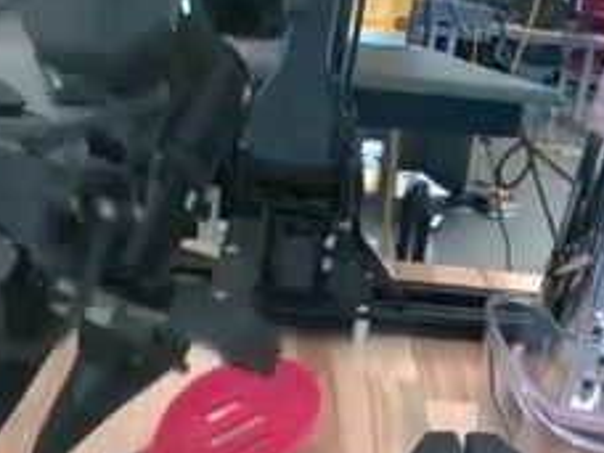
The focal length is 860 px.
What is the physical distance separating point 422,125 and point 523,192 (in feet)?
8.681

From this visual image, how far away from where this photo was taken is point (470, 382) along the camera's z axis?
0.595 m

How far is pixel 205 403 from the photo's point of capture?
1.594 feet

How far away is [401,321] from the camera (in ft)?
2.190

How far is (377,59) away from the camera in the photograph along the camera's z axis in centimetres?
119.4

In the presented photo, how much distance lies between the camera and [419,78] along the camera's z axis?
1089 millimetres

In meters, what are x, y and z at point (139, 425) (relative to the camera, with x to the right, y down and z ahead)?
(-0.095, 0.118, 0.506)

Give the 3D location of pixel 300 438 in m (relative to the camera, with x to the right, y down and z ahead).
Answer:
(0.000, 0.117, 0.465)

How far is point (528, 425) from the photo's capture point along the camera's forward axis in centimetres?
53.1

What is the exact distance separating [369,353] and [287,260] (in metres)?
0.096

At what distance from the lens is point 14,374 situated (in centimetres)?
39.8

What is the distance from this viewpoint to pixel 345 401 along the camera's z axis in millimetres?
553

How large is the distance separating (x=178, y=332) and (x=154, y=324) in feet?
0.069

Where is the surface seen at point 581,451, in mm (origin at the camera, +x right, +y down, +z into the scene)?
(177, 142, 516)

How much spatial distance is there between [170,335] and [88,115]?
0.098 metres

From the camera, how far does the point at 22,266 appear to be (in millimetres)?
368

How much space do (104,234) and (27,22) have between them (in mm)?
86
